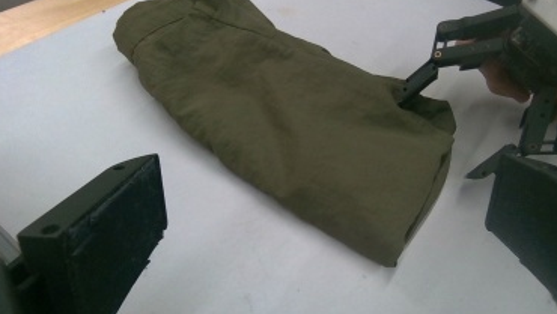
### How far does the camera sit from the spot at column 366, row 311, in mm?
Looks like 206 mm.

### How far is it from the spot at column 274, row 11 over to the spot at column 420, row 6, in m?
About 0.204 m apart.

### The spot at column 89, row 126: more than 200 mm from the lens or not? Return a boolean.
true

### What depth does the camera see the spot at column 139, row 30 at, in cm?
The camera is 27.3 cm from the spot at column 139, row 30.

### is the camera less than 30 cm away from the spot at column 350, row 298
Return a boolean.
true

